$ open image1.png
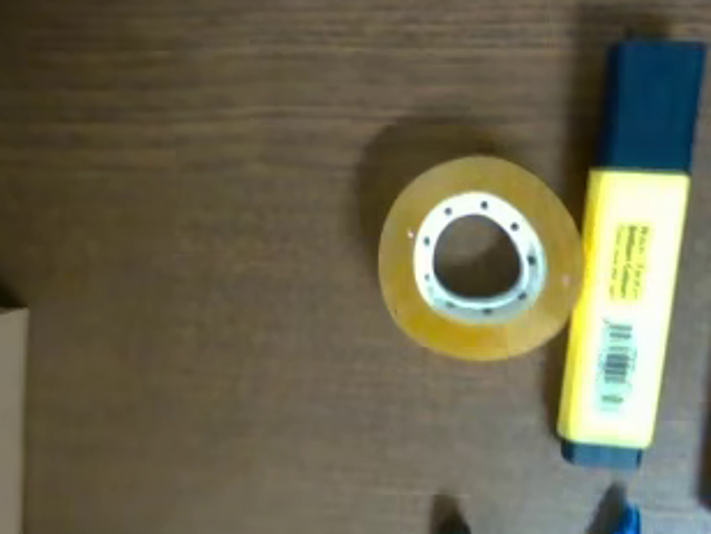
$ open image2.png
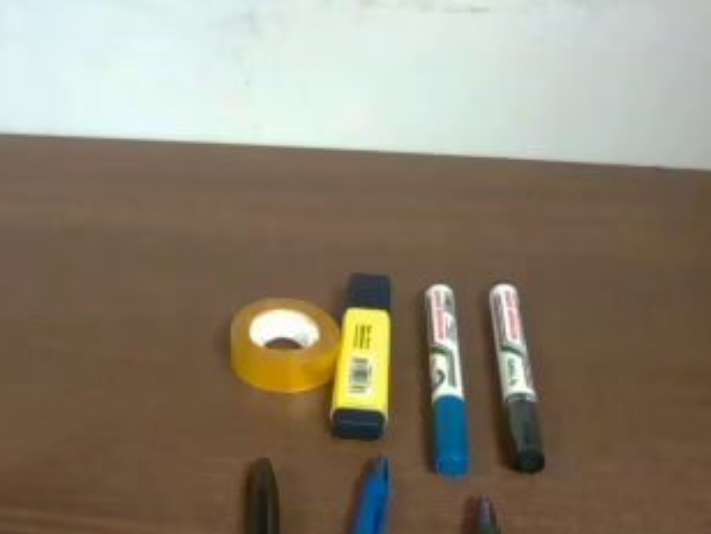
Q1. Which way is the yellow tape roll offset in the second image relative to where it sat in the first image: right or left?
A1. left

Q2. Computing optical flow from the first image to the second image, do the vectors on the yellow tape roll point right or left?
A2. left

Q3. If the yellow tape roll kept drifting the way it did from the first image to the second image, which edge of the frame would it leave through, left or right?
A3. left

